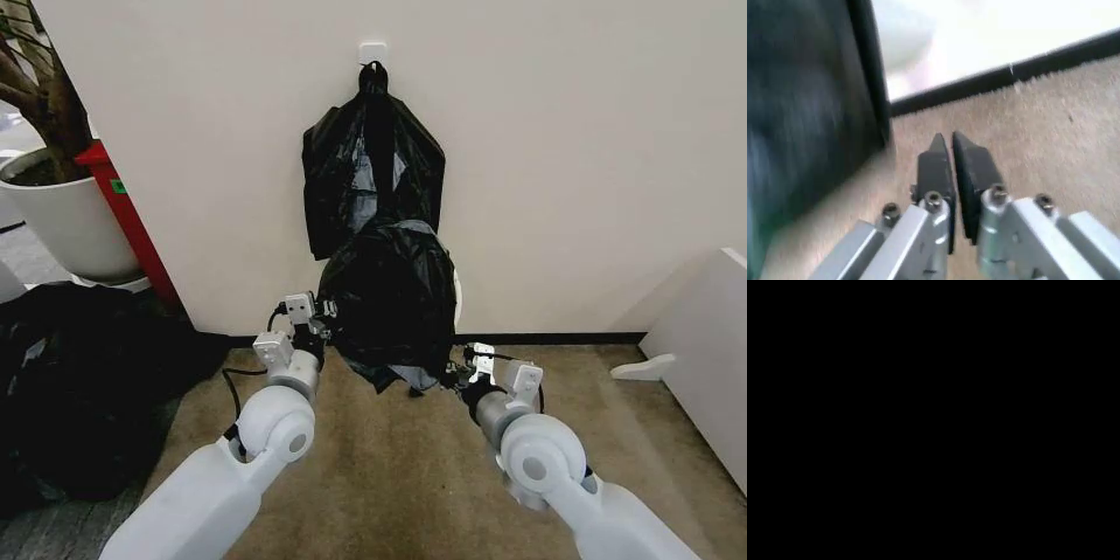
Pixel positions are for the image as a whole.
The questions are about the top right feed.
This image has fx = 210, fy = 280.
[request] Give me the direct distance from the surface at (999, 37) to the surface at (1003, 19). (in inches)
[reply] 1.4
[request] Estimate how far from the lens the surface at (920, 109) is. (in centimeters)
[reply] 63.2
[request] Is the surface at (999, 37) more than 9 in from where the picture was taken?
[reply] Yes
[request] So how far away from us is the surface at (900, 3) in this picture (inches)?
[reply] 16.9
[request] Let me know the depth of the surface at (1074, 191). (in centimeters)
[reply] 41.4
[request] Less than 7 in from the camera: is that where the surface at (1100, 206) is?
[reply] No
